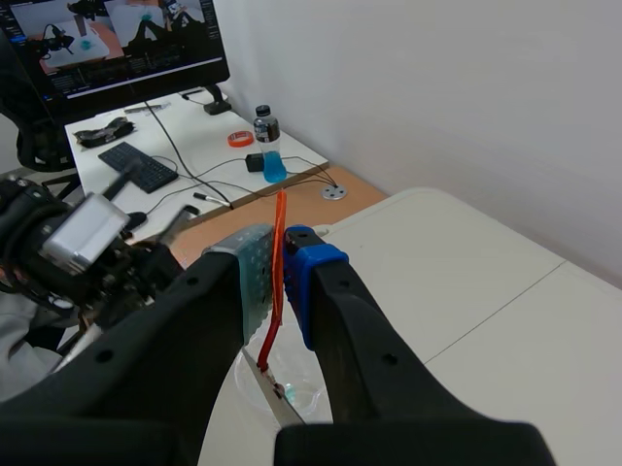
- Can you tell me which is farther away, the monitor at (112, 44) or the spot at pixel (322, 249)? Answer "not visible" if you can't see it.
= monitor at (112, 44)
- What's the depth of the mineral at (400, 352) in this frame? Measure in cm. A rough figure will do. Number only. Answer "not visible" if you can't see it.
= not visible
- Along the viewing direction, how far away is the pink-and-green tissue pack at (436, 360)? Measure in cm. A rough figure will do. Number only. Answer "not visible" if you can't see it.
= not visible
